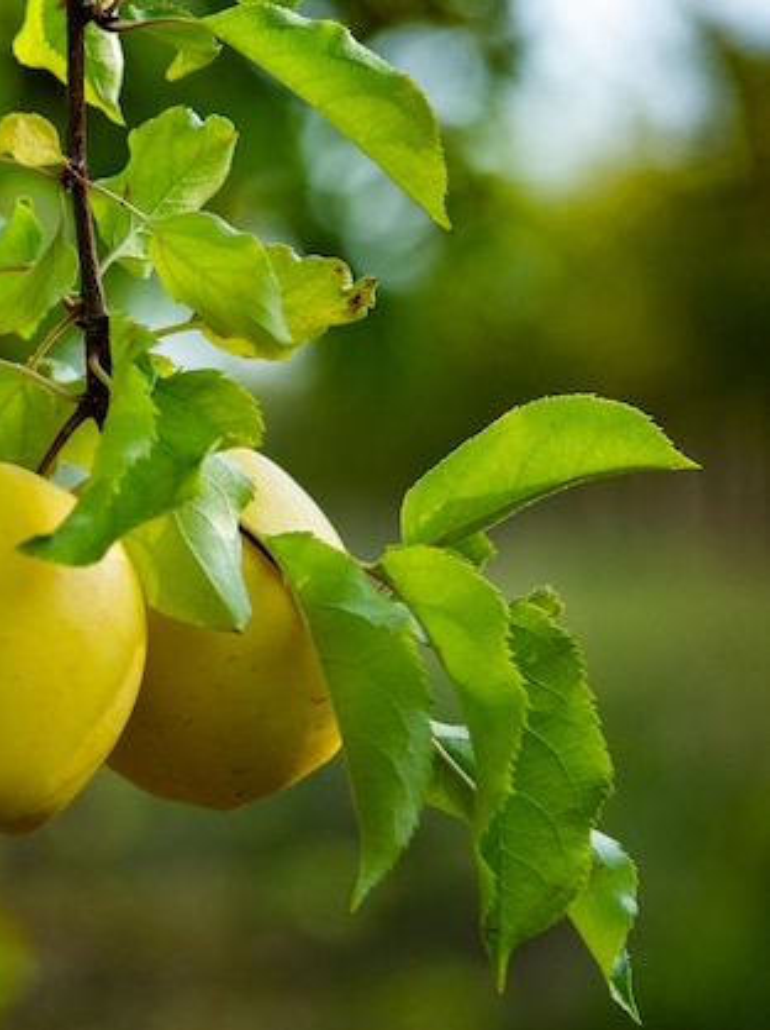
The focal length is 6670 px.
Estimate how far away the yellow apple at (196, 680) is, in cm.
137.3
